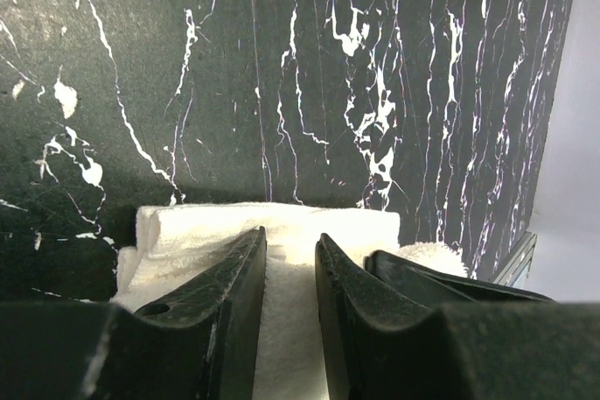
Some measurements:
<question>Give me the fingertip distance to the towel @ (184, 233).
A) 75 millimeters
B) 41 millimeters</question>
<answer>B</answer>
